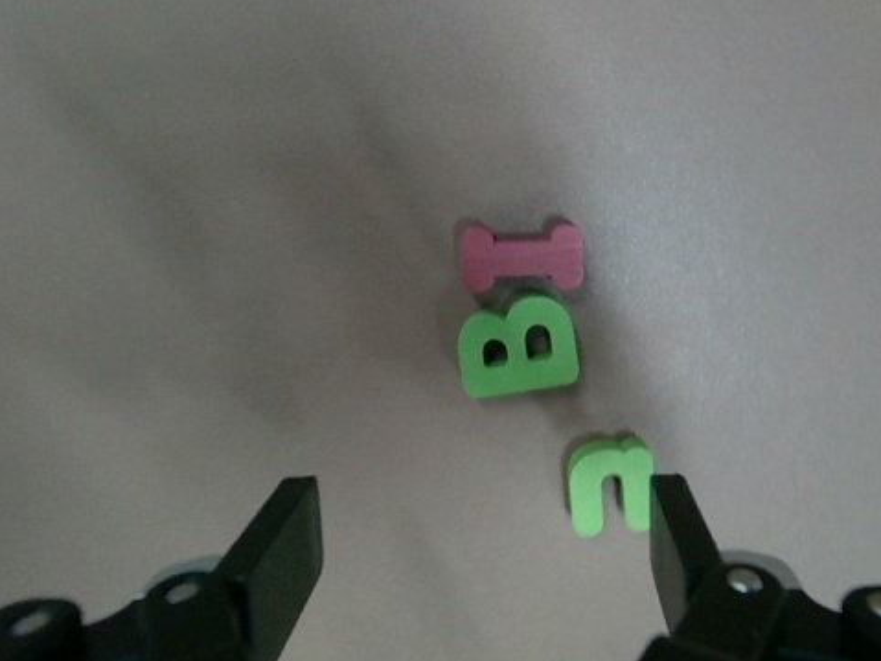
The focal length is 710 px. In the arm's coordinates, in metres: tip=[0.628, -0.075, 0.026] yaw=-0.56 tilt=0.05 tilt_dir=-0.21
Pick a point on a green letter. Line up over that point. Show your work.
Green letter: pixel (521, 350)
Where the gripper would land: (486, 445)
Gap right in the image ≈ 0.011 m
Gap up in the image ≈ 0.028 m
Image right, in the arm's axes = (cos(yaw), sin(yaw)) = (cos(-0.56), sin(-0.56)) = (0.847, -0.531)
Image up, in the arm's axes = (-sin(yaw), cos(yaw)) = (0.531, 0.847)
Move = gap right × image right + gap up × image up = 0.011 × (0.847, -0.531) + 0.028 × (0.531, 0.847) = (0.024, 0.018) m
New position = tip + move = (0.628, -0.075) + (0.024, 0.018) = (0.652, -0.057) m
Length of the move = √(0.024² + 0.018²) = 0.030 m
Already lined up (within 0.02 m)? 0.030 ≥ 0.02, so no
